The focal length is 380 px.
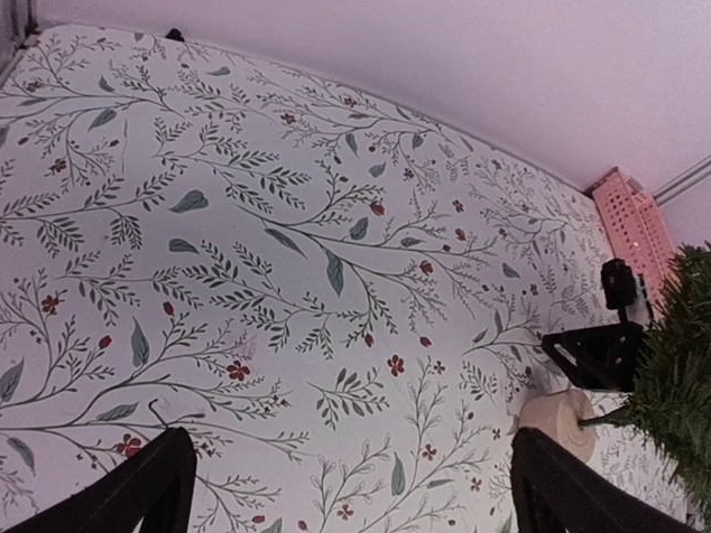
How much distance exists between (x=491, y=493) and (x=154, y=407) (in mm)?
293

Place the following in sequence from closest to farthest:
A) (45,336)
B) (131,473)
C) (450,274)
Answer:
(131,473), (45,336), (450,274)

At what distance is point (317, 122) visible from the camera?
1.239 ft

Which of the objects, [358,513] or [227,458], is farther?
[358,513]

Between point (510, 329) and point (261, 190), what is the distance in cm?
29.2

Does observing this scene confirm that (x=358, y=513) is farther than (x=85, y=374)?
Yes

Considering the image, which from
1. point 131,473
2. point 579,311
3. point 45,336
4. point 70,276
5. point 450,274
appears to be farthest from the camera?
point 579,311

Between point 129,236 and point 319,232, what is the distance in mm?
155

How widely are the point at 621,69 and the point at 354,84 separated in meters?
0.396

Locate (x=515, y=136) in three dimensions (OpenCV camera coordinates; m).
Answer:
(0.258, -0.209, 0.555)

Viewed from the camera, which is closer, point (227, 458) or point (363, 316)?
point (227, 458)

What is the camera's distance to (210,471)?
0.682ft

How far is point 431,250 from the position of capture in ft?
1.243

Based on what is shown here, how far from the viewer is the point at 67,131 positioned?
0.798 feet

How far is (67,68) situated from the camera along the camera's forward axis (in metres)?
0.261

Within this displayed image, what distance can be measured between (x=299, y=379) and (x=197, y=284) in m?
0.099

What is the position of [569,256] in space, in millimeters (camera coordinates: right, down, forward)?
(324, -14, 520)

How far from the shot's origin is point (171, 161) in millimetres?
281

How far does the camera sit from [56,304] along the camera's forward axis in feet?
0.655

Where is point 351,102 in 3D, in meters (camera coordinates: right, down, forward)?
(-0.004, -0.191, 0.418)

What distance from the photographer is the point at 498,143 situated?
0.574 m

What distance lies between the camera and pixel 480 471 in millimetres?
299

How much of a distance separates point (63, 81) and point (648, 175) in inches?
39.07
